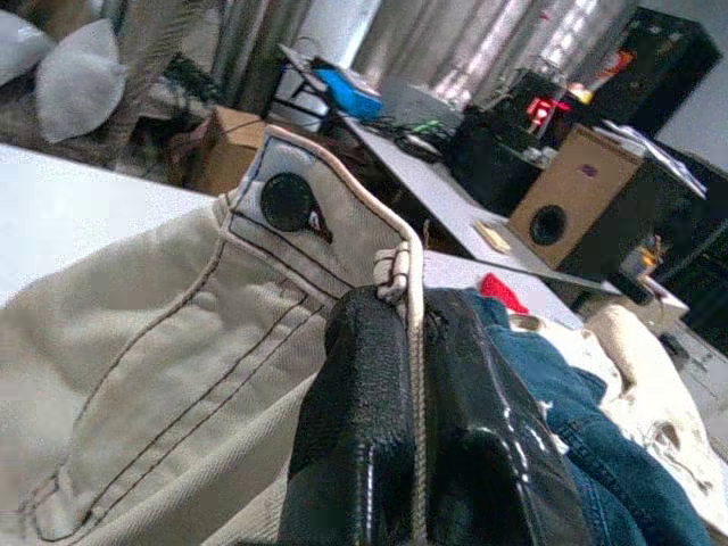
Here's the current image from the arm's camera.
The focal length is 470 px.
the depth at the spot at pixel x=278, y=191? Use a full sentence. The distance between the lens and the spot at pixel x=278, y=191 is 12.2 cm.
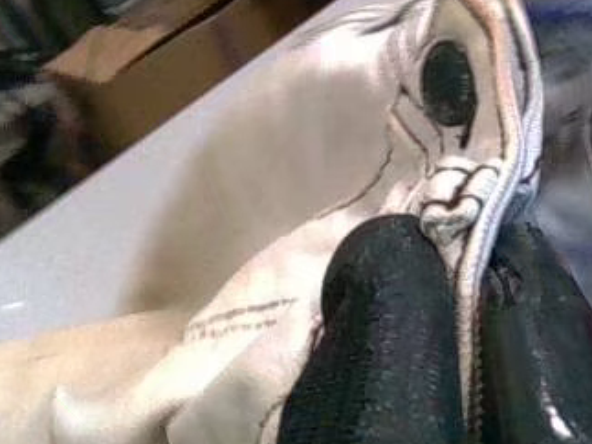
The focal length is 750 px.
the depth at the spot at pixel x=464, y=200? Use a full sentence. The distance between the lens and the spot at pixel x=464, y=200 is 8.3 cm.
